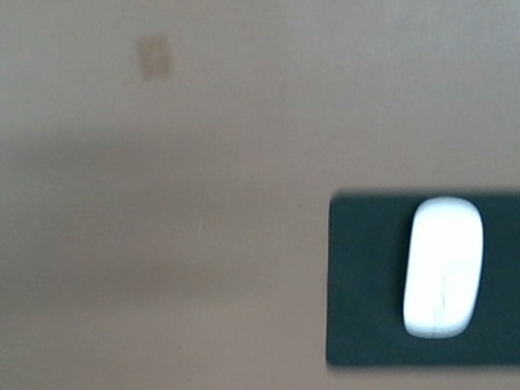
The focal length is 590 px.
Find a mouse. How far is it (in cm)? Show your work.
Pixel: (443, 272)
Opposite edges: (436, 337), (451, 197)
Size in the image = sqrt((451 - 436)^2 + (337 - 197)^2) = 141 px
Physical size: about 12.3 cm
Distance from the camera = focal length * physical size / size in the image = 590 * 12.3 / 141 = 51.5 cm
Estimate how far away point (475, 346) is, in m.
0.51
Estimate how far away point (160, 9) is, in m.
0.43
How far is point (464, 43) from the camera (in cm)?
43.5
